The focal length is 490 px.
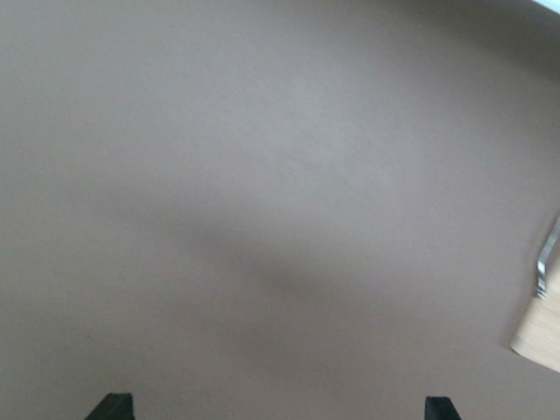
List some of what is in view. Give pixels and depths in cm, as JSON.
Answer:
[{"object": "metal handle", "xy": [549, 243], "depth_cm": 47.6}]

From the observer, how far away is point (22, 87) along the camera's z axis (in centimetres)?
49.9

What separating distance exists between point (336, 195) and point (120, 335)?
262mm

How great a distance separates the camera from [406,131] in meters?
0.480

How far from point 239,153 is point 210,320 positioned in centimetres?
17.1

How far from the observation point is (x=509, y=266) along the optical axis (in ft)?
1.585

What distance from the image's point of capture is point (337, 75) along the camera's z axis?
0.480 metres

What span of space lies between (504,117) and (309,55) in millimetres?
201

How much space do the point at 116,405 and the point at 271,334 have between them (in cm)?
36.8

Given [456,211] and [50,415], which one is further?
[50,415]

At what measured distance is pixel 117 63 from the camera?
49.1 cm

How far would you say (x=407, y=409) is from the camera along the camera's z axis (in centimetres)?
49.9

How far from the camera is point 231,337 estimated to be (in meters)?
0.505

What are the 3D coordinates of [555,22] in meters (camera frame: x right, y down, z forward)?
(0.268, -0.183, 0.464)

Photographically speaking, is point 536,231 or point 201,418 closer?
point 536,231

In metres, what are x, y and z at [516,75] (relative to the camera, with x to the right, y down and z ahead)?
(0.231, -0.132, 0.470)

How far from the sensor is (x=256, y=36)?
482 mm
